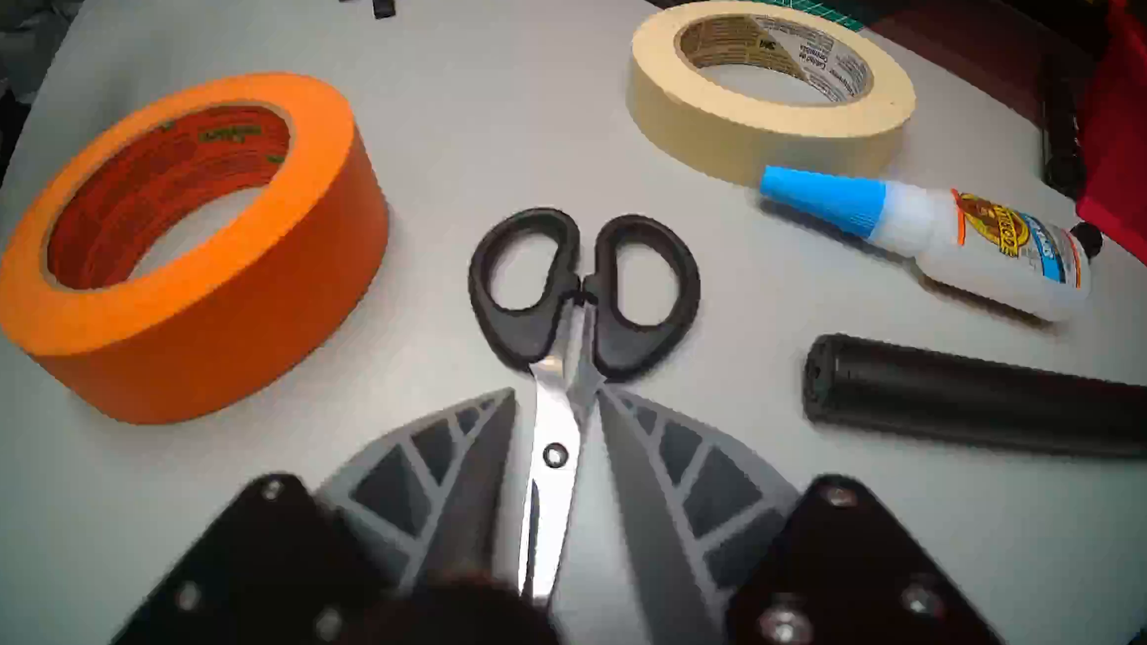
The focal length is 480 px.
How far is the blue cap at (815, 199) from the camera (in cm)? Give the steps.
Real span: about 3.7 cm
Edges: (760, 190), (881, 210)
Apparent span = sqrt((881 - 760)^2 + (210 - 190)^2) = 123 px
Depth = focal length * real span / apparent span = 480 * 3.7 / 123 = 14.4 cm
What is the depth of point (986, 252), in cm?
12.2
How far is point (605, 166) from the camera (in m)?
0.178
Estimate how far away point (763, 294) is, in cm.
13.9
